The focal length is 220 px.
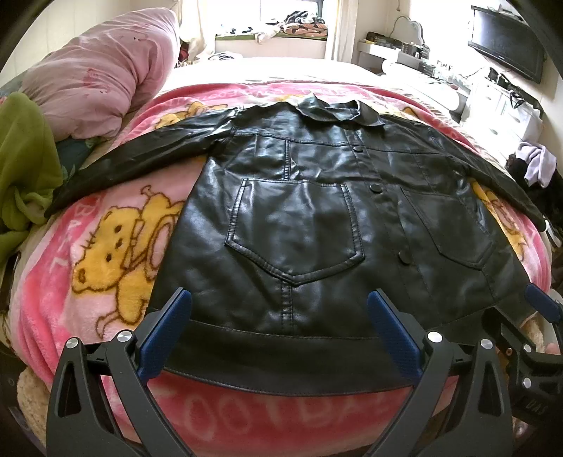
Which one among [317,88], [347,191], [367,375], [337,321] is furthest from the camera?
[317,88]

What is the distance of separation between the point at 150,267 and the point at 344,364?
20.0cm

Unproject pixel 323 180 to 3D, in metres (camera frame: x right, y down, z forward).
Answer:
(0.058, -0.067, 0.276)

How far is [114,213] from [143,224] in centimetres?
7.5

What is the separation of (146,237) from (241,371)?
0.185 meters

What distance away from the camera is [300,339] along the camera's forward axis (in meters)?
0.136

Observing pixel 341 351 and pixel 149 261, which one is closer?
pixel 341 351

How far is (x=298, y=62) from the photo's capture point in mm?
1074

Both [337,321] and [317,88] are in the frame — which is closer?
[337,321]

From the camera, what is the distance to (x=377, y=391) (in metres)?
0.106

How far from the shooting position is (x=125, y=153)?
0.318 metres

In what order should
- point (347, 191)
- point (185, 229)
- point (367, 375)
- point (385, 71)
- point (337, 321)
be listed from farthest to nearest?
point (385, 71), point (347, 191), point (185, 229), point (337, 321), point (367, 375)

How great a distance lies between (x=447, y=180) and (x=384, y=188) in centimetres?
16.5

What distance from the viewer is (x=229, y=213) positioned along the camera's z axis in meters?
0.217

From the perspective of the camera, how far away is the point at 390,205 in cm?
24.5

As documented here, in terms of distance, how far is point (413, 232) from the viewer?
21.6cm

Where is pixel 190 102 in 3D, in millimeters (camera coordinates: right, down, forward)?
(-256, -370, 505)

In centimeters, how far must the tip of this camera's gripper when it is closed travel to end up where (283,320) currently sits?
3.4

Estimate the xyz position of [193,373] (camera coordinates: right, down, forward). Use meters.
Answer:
(-0.057, 0.094, 0.111)

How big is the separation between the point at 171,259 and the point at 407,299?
0.208 meters

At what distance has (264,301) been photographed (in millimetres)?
156

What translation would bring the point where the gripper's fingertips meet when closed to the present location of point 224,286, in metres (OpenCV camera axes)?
(-0.042, 0.008, 0.029)

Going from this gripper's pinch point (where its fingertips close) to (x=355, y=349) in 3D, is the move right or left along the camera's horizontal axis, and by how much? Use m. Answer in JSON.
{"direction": "right", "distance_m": 0.054}

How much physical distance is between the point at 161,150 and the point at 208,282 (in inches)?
10.64

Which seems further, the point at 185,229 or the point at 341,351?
the point at 185,229

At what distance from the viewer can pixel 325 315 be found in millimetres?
151

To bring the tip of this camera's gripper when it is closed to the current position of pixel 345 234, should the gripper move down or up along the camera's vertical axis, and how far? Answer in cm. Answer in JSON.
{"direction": "up", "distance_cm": 3.1}
